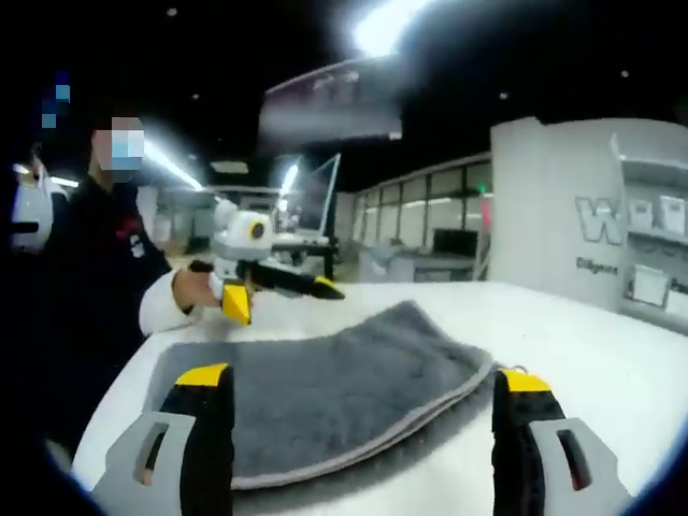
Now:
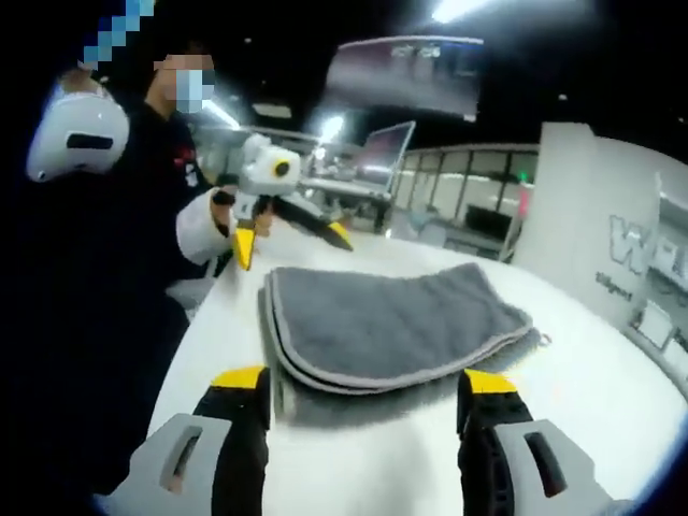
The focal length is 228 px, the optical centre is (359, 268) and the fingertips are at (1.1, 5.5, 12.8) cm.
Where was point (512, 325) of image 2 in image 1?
[459, 376]
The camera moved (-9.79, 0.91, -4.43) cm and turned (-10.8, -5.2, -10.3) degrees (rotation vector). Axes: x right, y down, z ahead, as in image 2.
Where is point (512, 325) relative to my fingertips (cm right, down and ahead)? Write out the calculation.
Match in image 1: (459, 376)
Lens distortion: too large to triangulate
Depth ~ 22.8 cm
Right of the camera ~ 18.7 cm
Down from the camera ~ 7.0 cm
From the fingertips = (right, down, depth) - fingertips = (18.7, 7.0, 22.8) - (1.1, 5.5, 12.8) = (17.6, 1.5, 10.0) cm
Between the fingers? no
